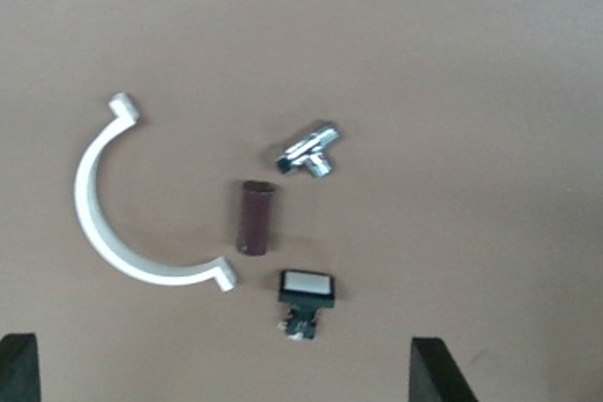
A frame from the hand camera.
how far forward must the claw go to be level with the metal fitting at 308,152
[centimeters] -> 37.5 centimeters.
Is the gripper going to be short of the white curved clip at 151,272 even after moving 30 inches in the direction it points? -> Nope.
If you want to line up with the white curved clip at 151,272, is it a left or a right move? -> Left.
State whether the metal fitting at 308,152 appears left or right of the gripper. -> Right.
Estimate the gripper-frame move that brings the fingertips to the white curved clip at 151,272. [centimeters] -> Left by 9.2 centimeters; down by 10.0 centimeters; forward by 40.3 centimeters.
